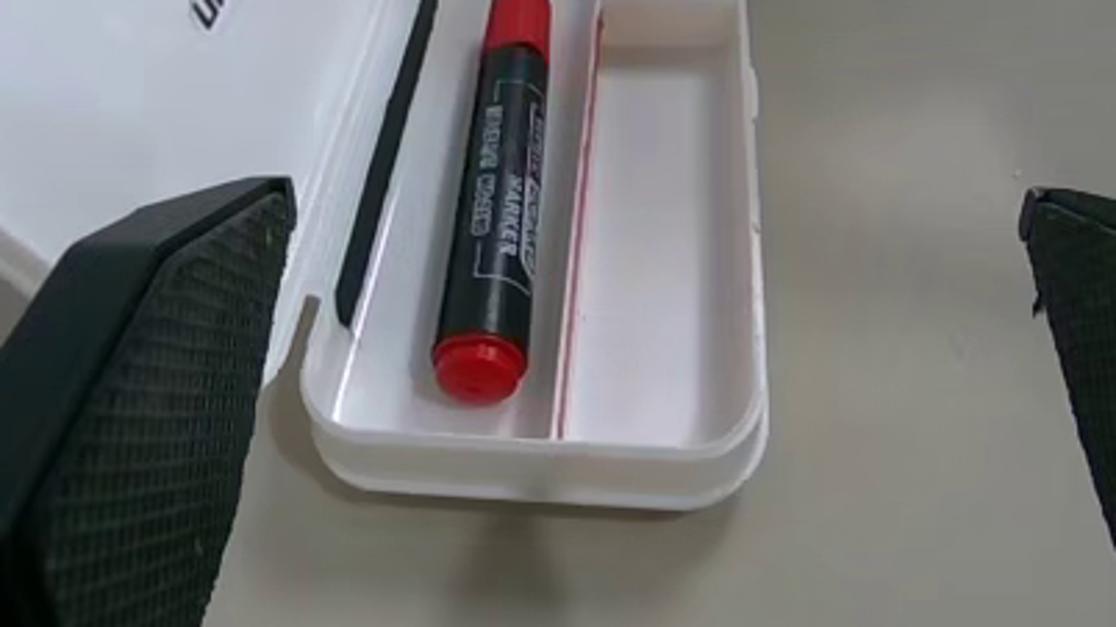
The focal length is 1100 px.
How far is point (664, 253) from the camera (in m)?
0.23
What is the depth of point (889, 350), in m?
0.21
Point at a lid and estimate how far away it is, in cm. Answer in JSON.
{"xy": [159, 15], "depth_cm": 19.2}
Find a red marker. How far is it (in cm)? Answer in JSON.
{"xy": [487, 301], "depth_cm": 20.5}
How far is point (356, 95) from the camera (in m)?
0.24
